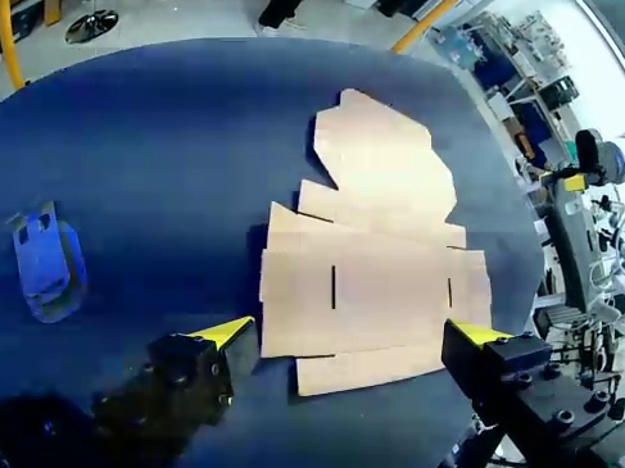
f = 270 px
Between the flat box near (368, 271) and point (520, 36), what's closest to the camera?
the flat box near (368, 271)
